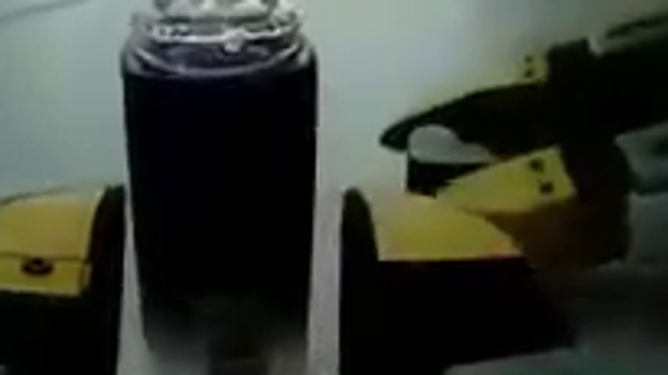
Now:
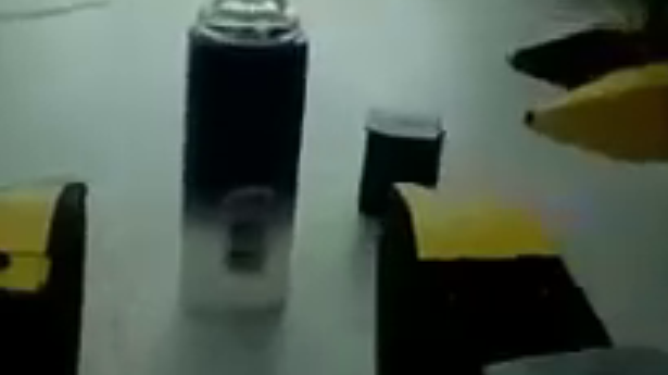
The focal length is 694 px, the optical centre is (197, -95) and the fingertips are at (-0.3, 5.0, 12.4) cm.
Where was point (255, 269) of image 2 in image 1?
out of view
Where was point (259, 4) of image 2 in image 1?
[234, 2]
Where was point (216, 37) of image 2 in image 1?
[159, 62]
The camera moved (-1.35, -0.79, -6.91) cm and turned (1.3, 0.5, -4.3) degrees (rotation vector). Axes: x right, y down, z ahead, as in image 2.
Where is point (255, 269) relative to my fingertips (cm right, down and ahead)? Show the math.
Same point in image 1: out of view, so can't triangulate
Depth by eye ≈ 17.0 cm
Right of the camera ≈ 1.6 cm
Down from the camera ≈ 9.9 cm
Offset = (right, down, depth) - fingertips = (1.6, 9.9, 17.0) - (-0.3, 5.0, 12.4) = (1.9, 4.9, 4.6) cm
Between the fingers? no
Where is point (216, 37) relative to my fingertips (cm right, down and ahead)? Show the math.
Same point in image 1: (159, 62)
Lens distortion: small
With the camera's turn undone = (159, 62) rotated by (-1.3, -0.5, 4.3) degrees = (140, 75)
Disparity in x = 140 - 216 = -76 px
Pixels from centre = 140 - 197 = -57 px
Depth = (focal length * move right - pixels from centre * move ahead) / disparity = (694 * (-1.35) - (-57) * (-6.91)) / (-76) = (-936.9 - 393.87) / (-76) = -1330.77 / (-76) = 17.5 cm
Right of the camera = (x - centre x) * depth / focal length = (216 - 197) * 17.5 / 694 = 0.5 cm
Down from the camera = (y - centre y) * depth / focal length = (37 - (-95)) * 17.5 / 694 = 3.3 cm
Offset = (right, down, depth) - fingertips = (0.5, 3.3, 17.5) - (-0.3, 5.0, 12.4) = (0.8, -1.7, 5.1) cm
Between the fingers? no
